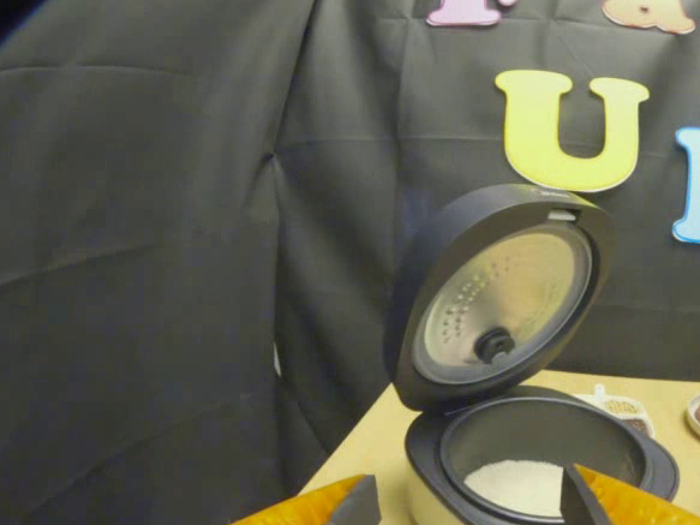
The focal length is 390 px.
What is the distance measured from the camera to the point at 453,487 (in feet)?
0.949

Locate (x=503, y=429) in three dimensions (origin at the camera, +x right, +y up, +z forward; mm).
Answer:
(181, -237, 406)

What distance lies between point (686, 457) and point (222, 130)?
1.228m

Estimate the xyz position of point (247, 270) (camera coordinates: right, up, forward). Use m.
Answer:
(-0.254, -0.017, 0.925)

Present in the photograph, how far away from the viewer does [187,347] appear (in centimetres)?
78.9

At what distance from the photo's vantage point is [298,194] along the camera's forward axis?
0.995m

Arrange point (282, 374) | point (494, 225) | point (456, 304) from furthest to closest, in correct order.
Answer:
point (282, 374)
point (456, 304)
point (494, 225)

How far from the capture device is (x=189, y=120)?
0.760 meters

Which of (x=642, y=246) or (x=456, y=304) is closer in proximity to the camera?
(x=456, y=304)

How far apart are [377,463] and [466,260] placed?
1.449 ft

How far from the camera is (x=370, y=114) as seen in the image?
0.921 metres

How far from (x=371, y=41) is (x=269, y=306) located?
2.770 feet

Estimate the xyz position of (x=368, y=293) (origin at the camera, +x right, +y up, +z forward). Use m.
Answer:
(0.046, -0.092, 0.998)

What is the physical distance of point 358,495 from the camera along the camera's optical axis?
0.380ft

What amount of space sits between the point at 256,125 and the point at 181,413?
77.7cm

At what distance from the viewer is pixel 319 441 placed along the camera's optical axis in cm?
115.9

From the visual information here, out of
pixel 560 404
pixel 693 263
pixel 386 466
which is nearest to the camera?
pixel 560 404

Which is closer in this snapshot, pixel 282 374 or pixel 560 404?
pixel 560 404

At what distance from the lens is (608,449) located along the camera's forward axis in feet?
1.069

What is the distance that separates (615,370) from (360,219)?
2.585ft

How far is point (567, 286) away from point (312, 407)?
0.967 metres

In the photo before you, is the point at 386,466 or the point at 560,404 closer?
the point at 560,404

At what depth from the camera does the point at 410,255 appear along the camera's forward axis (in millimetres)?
316
